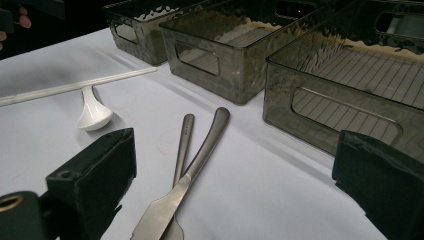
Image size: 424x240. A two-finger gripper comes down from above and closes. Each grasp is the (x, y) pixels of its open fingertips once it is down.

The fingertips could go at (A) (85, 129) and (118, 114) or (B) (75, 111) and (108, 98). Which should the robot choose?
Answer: B

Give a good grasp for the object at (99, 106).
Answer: [[76, 113], [106, 99]]

